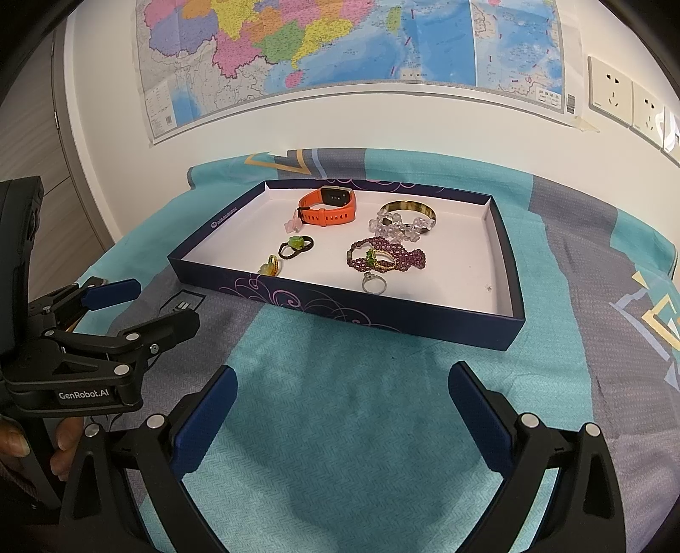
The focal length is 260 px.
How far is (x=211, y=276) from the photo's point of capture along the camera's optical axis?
7.86 inches

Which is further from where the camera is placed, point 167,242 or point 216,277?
point 167,242

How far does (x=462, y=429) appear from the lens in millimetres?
115

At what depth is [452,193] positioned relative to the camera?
0.847ft

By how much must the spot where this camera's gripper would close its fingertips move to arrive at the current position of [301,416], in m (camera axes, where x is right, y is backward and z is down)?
(-0.024, -0.003, 0.031)

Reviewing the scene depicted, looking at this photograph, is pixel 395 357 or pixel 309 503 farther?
pixel 395 357

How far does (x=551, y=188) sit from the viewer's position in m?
0.257

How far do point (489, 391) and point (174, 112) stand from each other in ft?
2.433

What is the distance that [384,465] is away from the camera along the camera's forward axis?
108 mm

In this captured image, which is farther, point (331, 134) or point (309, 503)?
point (331, 134)

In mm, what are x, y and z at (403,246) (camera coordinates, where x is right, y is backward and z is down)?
(54, -221, -42)

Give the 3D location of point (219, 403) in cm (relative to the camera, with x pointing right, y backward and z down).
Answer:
(-4.7, -8.7, 4.2)

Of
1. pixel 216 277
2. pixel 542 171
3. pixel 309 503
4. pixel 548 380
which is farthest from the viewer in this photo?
pixel 542 171

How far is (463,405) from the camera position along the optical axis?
92 millimetres

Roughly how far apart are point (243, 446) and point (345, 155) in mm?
391

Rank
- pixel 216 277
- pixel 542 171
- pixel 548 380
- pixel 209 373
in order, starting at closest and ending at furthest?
pixel 548 380 < pixel 209 373 < pixel 216 277 < pixel 542 171

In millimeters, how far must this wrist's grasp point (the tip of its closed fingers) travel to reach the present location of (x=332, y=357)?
31

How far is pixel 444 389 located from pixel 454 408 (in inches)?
0.52

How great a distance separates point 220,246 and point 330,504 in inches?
10.43

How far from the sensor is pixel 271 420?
0.132 metres

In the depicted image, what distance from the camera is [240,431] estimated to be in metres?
0.127

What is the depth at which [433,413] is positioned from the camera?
0.409 ft

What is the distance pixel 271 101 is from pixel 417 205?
12.68 inches

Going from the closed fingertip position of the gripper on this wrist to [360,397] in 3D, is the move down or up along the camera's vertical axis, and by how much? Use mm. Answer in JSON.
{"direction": "down", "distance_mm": 21}

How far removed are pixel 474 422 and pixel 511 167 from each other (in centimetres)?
36.5

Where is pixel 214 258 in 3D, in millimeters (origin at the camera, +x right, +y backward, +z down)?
(-135, -252, -38)

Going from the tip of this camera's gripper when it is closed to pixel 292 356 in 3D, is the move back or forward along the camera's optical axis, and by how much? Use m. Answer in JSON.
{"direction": "forward", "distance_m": 0.033}
